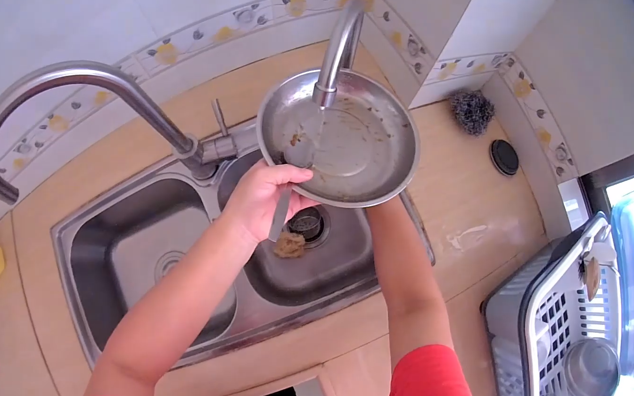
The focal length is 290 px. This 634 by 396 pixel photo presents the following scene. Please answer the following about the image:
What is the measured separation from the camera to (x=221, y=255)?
282 millimetres

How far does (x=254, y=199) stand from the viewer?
0.955ft

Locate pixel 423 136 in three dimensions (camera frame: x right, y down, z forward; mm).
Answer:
(219, -128, 554)

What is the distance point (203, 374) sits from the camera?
1.297ft

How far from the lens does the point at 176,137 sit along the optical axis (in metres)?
0.36

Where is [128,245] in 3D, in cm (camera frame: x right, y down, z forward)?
(-44.3, 10.2, 57.2)

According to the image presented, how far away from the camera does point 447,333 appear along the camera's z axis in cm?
29.7

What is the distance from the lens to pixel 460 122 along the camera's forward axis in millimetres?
515

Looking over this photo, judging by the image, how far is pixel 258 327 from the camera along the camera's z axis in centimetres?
43.6

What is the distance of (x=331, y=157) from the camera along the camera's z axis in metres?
0.38

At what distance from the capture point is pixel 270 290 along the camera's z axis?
56.1 centimetres

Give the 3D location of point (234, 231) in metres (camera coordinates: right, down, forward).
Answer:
(-0.085, 0.034, 0.287)

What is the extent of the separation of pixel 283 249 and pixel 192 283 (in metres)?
0.33
